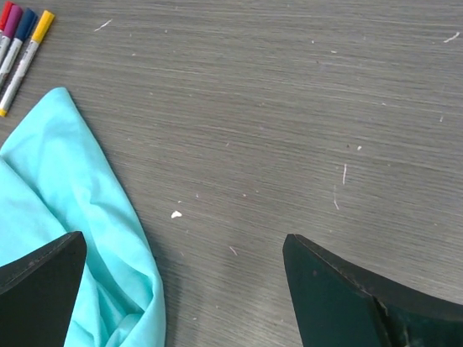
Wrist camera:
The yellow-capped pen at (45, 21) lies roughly 40.2 centimetres from the fingertips.
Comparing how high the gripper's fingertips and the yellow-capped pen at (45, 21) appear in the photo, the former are lower.
